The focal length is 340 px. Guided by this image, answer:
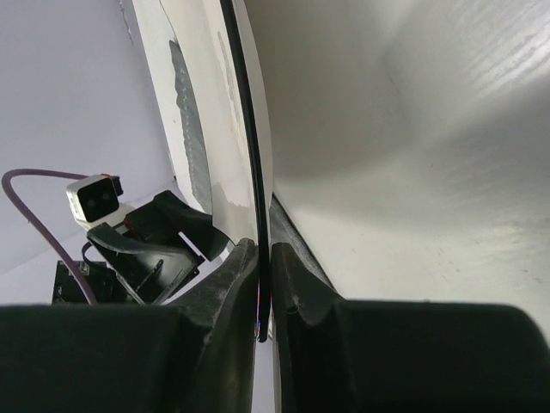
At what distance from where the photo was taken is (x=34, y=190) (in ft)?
2.28

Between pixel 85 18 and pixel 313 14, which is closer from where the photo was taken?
pixel 313 14

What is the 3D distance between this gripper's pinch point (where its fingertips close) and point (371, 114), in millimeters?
73

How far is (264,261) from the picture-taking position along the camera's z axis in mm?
123

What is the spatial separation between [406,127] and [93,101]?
57.3cm

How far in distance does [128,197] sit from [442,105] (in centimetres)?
100.1

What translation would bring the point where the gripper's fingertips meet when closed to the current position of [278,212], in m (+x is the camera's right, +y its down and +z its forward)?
(0.008, -0.010, 0.167)

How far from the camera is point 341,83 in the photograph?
0.15 meters

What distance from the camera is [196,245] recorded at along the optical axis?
14.22 inches

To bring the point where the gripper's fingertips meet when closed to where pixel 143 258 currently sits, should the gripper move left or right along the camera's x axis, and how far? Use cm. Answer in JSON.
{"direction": "left", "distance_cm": 11.9}

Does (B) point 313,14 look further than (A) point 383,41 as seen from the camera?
Yes

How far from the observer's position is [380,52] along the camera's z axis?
0.410 feet

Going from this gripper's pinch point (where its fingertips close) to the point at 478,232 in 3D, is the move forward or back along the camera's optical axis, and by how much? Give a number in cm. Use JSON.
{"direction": "back", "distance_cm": 2.1}

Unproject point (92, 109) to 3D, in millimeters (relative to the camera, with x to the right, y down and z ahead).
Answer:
(-311, -163, 578)

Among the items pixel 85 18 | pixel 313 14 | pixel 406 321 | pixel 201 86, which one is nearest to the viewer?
pixel 406 321

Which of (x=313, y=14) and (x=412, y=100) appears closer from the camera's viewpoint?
(x=412, y=100)

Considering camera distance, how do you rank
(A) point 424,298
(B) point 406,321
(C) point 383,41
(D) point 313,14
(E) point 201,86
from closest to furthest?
(B) point 406,321, (C) point 383,41, (D) point 313,14, (A) point 424,298, (E) point 201,86

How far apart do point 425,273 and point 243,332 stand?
121 mm

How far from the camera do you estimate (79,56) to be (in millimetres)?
468

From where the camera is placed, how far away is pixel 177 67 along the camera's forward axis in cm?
36.8

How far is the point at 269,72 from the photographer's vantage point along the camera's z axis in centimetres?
20.3

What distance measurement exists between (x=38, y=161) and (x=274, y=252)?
2.157 ft

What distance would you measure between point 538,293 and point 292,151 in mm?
154

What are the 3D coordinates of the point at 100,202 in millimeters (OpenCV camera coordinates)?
(-189, -1, 368)

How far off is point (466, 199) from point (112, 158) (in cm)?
77.0

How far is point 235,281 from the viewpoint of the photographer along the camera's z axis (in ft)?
0.30

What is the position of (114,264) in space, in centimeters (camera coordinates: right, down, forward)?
(-15.2, 5.8, 32.3)
